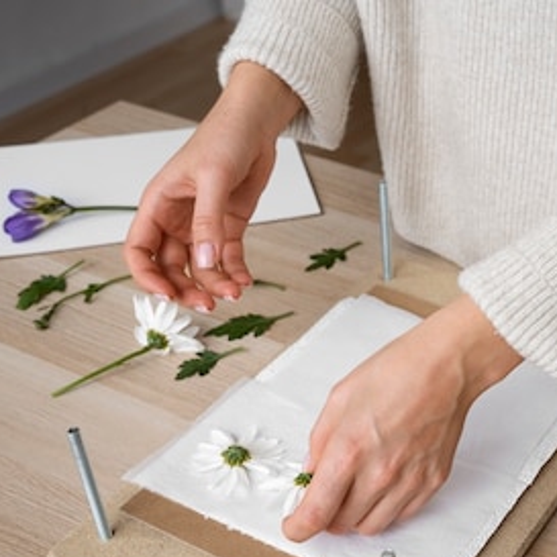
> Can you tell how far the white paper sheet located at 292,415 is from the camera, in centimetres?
Approx. 78.9 centimeters
